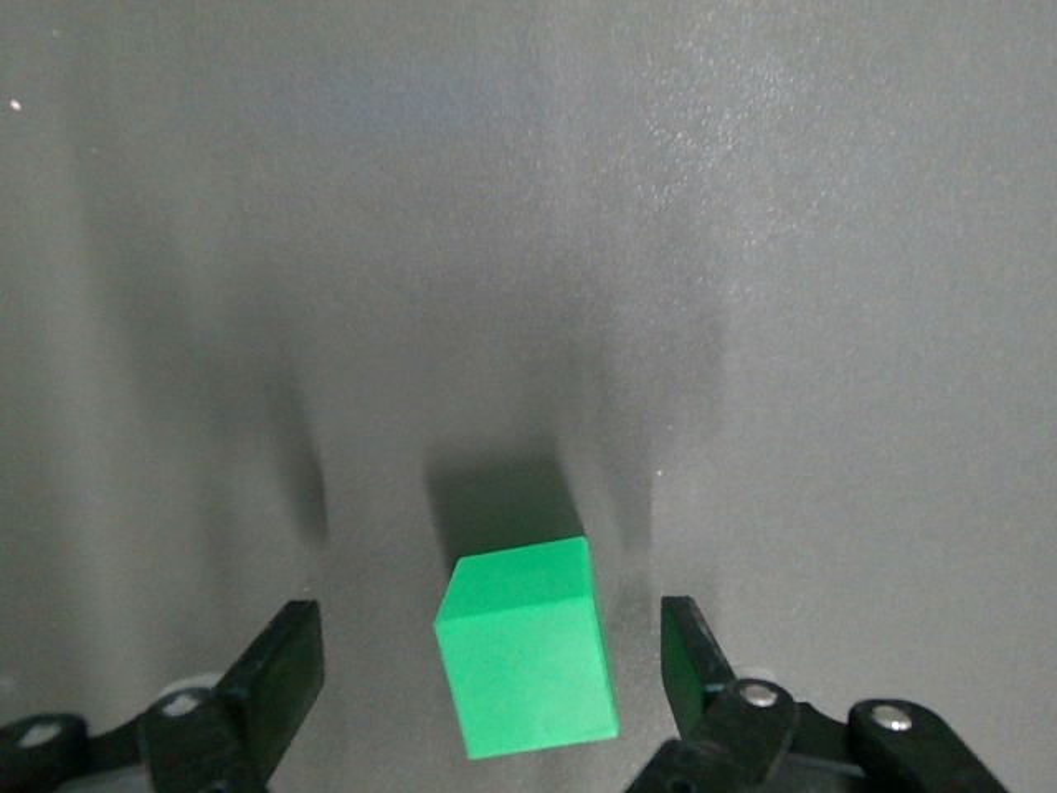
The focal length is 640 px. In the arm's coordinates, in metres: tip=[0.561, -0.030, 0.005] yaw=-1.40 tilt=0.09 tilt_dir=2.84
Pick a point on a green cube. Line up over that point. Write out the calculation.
Green cube: pixel (529, 648)
Where the gripper would land: (493, 645)
Gap right in the image ≈ 0.011 m
Gap up in the image ≈ 0.014 m
Image right, in the arm's axes = (cos(yaw), sin(yaw)) = (cos(-1.40), sin(-1.40)) = (0.170, -0.985)
Image up, in the arm's axes = (-sin(yaw), cos(yaw)) = (0.985, 0.170)
Move = gap right × image right + gap up × image up = 0.011 × (0.170, -0.985) + 0.014 × (0.985, 0.170) = (0.016, -0.008) m
Goal = tip + move = (0.561, -0.030) + (0.016, -0.008) = (0.577, -0.038) m
Length of the move = √(0.016² + (-0.008)²) = 0.018 m
Lined up to begin with (within 0.02 m)? 0.018 < 0.02, so yes
